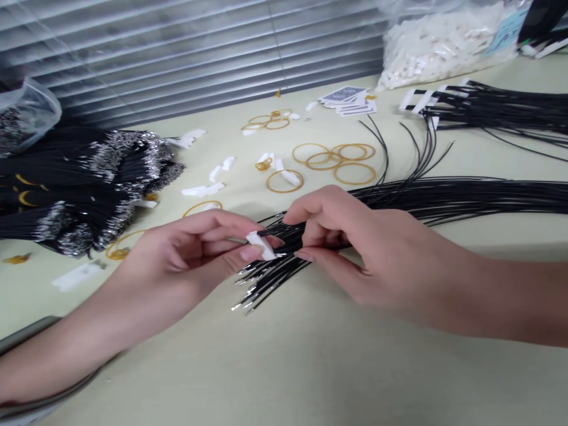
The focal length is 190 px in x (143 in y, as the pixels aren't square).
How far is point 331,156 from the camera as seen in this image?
225 millimetres

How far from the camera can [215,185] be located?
22.8 centimetres

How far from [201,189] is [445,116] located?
0.319 meters

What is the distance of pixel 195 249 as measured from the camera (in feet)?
0.469

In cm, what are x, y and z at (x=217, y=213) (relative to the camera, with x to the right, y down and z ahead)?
(-4.5, 0.1, 12.9)

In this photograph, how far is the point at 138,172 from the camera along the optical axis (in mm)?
244

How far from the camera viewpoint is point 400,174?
18.2cm

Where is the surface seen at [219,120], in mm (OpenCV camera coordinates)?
(-124, -239, 369)

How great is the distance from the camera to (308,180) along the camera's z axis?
20.8cm

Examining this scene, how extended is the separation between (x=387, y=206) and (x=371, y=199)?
1.5 cm

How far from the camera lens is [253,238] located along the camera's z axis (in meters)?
0.130

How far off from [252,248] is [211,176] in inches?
6.22

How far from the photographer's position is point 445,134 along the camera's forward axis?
203 mm

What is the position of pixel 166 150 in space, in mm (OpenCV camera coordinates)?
(-179, -126, 295)

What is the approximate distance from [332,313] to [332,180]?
0.515ft

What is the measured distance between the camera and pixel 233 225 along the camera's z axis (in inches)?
5.13
